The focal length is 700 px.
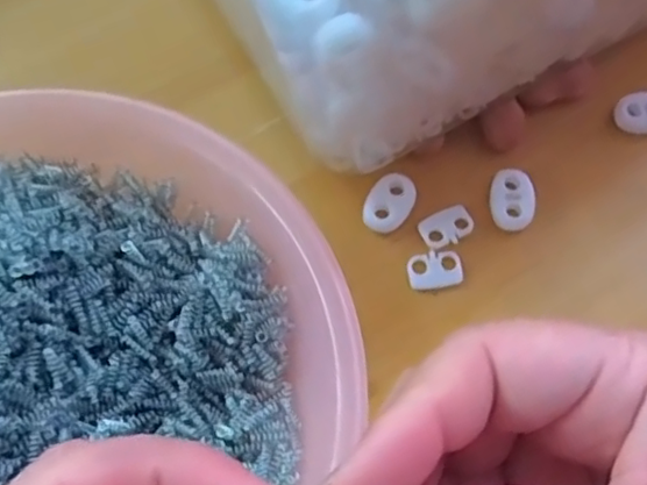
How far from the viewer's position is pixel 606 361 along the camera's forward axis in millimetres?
128

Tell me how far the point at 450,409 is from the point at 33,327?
134mm

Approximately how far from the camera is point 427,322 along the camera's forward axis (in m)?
0.230

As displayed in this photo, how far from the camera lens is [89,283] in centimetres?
21.5

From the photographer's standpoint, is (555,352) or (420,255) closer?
(555,352)

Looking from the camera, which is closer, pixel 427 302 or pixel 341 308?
pixel 341 308

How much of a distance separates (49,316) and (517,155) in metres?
0.160

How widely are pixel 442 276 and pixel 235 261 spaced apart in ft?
0.228

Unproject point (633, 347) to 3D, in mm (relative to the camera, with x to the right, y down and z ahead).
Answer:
(60, 20, 130)

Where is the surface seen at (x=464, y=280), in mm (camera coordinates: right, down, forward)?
(48, 13, 235)

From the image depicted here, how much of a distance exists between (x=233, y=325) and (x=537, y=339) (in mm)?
108

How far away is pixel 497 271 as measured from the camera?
0.237 metres

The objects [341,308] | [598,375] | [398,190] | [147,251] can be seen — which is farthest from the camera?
[398,190]

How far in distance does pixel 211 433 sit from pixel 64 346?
0.049m

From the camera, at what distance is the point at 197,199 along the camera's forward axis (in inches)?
9.07

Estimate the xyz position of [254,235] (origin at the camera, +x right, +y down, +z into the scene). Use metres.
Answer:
(-0.021, -0.002, 0.220)

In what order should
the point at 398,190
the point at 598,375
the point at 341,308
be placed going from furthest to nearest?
the point at 398,190 → the point at 341,308 → the point at 598,375

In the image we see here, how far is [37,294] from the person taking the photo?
0.685 feet

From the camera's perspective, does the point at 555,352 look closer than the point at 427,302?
Yes

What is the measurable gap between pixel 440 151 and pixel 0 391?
0.156 meters

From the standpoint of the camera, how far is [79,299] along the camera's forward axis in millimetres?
213

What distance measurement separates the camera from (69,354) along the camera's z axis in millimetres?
209

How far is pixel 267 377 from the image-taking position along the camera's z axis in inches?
8.48
